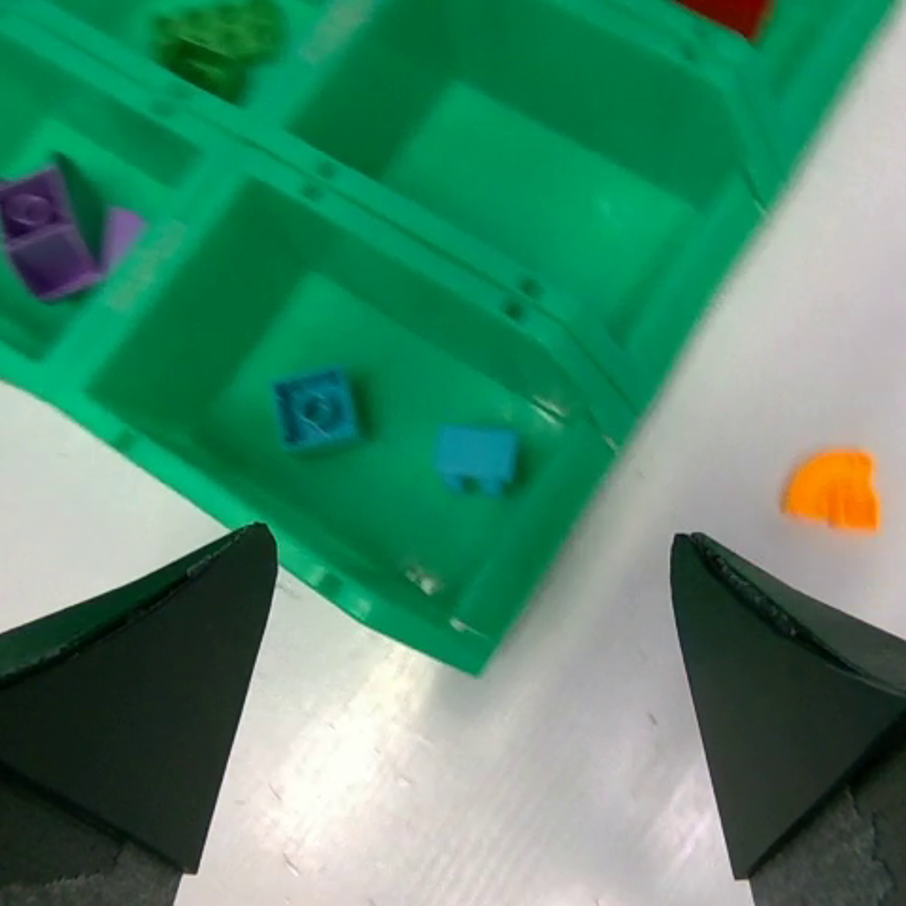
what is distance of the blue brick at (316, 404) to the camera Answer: 31.8 centimeters, roughly.
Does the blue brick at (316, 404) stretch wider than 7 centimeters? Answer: no
